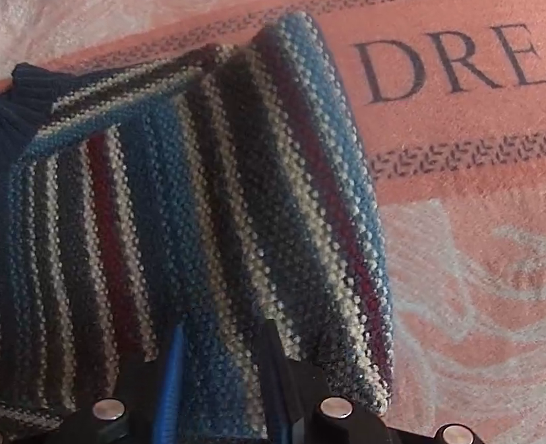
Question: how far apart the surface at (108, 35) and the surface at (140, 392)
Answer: 25.9 centimetres

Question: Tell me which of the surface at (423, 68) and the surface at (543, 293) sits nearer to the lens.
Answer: The surface at (543, 293)

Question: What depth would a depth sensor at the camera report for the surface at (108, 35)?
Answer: 25.2 centimetres

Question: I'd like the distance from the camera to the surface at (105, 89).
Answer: 22.0 centimetres

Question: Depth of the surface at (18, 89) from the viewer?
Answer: 23.8 centimetres

